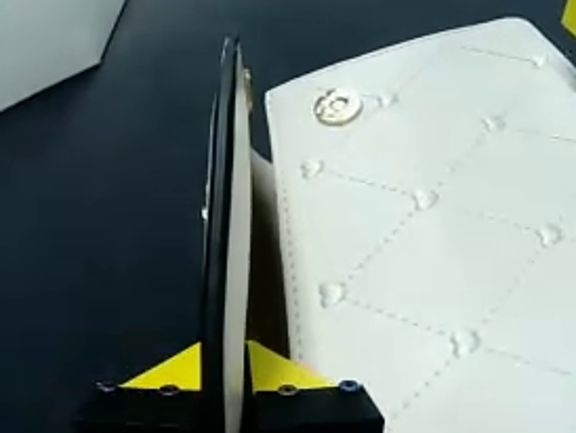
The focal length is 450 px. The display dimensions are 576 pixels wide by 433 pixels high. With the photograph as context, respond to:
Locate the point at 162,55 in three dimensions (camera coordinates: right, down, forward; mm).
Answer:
(-106, -140, 358)

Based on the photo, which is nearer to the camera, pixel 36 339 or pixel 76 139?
pixel 36 339

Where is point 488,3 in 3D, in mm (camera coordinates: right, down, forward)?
(153, -152, 277)

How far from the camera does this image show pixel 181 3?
0.416m

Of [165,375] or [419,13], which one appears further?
[419,13]

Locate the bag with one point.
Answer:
(501,299)

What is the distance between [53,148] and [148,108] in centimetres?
9.3

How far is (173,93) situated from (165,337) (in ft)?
0.629

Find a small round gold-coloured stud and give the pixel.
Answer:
[337, 108]

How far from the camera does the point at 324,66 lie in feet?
0.933

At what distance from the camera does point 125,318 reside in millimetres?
216

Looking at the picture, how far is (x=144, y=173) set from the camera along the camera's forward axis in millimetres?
275

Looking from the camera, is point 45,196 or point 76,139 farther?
point 76,139

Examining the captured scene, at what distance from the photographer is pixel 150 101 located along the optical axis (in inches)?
12.66

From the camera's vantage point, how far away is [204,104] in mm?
298

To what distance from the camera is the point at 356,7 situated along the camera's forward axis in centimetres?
31.6

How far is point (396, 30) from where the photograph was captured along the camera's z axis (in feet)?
0.942

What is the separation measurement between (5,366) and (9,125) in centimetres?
27.8

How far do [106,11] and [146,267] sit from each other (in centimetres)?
33.1
